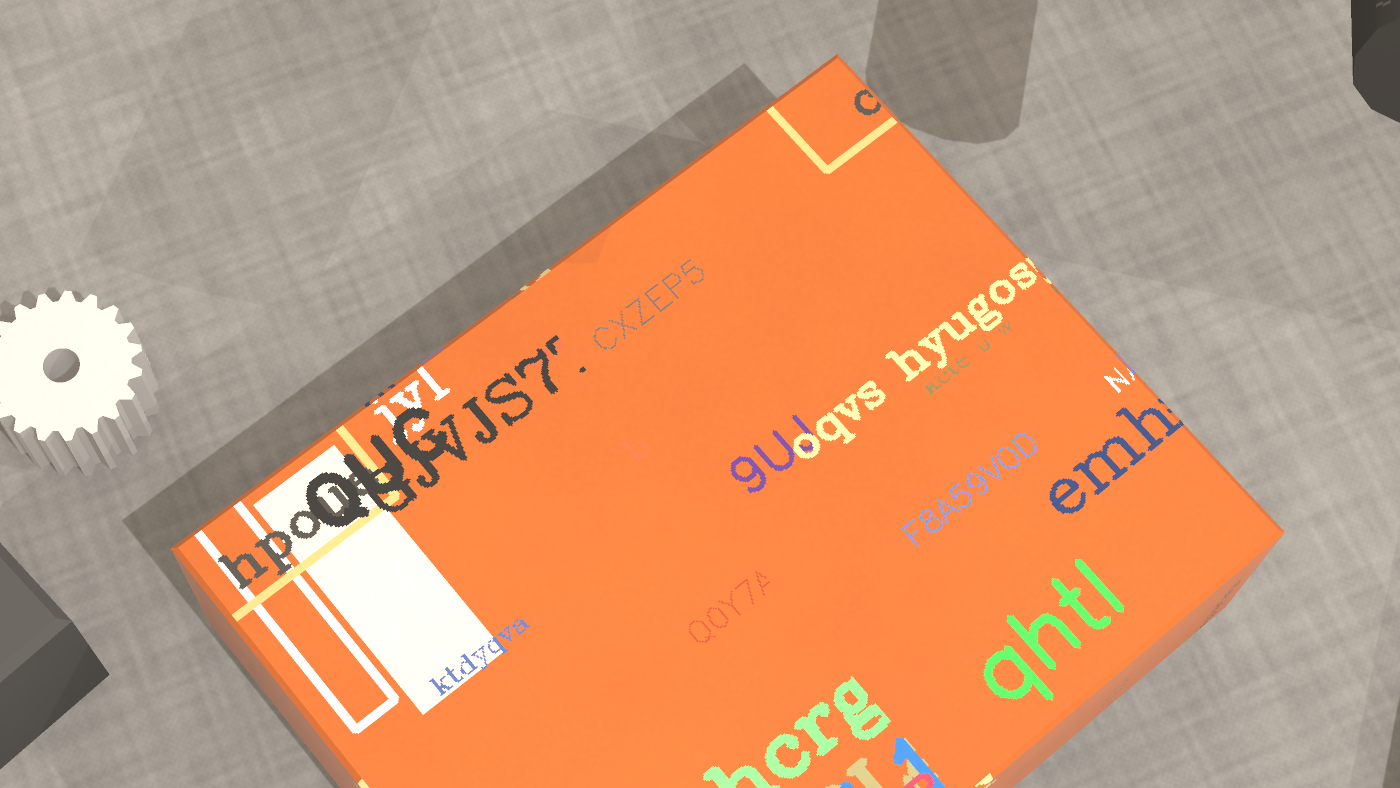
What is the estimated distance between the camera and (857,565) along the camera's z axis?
0.363 metres

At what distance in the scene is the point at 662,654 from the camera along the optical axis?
1.173 feet

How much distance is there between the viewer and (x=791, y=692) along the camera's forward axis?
0.356m

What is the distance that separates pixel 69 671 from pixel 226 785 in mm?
29

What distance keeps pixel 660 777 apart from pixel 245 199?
126 millimetres

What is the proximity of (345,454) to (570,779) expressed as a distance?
5.5 centimetres

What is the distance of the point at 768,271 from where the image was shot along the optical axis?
37.7 cm

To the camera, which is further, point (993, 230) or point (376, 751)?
point (993, 230)

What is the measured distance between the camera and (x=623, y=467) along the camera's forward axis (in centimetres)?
36.7

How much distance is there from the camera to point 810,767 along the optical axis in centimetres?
35.3

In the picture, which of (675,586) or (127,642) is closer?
(675,586)

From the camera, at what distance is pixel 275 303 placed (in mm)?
416

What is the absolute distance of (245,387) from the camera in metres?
0.411

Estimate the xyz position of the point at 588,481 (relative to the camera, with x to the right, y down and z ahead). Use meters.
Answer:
(-0.015, 0.012, 0.366)

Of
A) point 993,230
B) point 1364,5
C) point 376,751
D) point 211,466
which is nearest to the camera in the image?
point 1364,5

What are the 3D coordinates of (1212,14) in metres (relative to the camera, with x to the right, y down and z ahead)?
(0.084, -0.062, 0.439)

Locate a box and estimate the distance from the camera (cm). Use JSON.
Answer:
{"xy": [739, 503], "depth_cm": 36.5}

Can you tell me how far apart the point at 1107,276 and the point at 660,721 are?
115 millimetres
